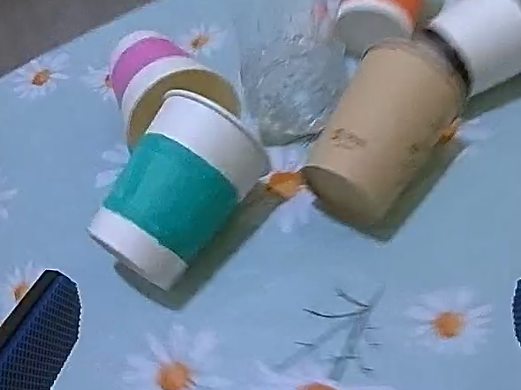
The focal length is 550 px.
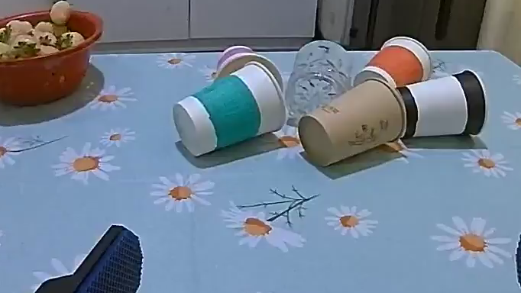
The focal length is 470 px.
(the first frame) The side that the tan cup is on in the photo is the right.
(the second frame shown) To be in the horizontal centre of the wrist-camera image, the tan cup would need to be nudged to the left.
